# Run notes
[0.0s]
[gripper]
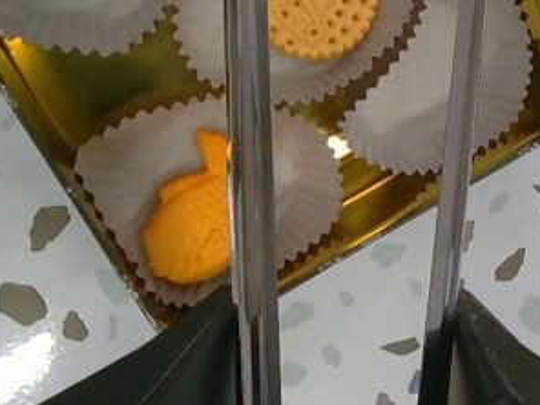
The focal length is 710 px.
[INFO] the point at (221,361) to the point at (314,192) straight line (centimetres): 14.6
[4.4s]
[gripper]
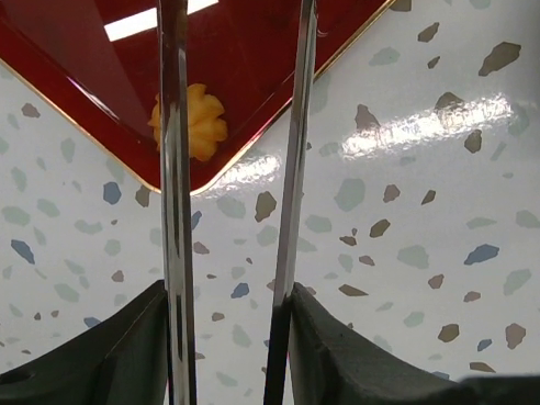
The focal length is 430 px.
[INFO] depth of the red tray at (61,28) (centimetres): 22.0
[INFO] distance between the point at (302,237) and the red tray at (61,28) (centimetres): 17.5
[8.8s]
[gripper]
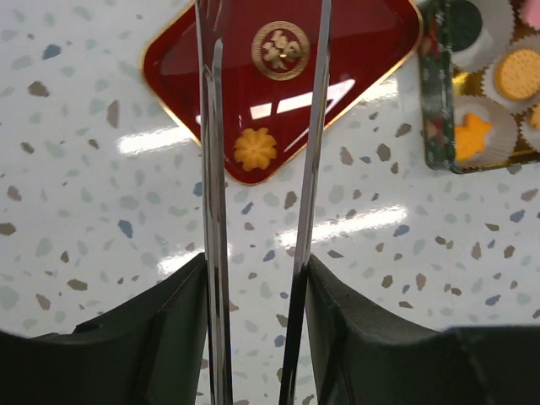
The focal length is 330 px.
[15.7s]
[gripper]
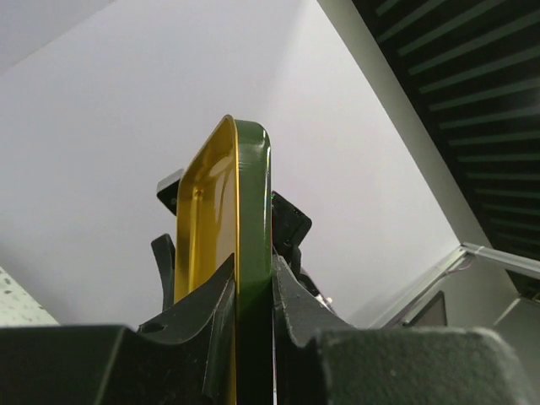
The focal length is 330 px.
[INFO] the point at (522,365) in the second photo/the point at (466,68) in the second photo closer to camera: point at (466,68) in the second photo
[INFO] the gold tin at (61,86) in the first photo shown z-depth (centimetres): 25.5
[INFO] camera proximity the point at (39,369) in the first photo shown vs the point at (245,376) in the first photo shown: point at (245,376) in the first photo shown
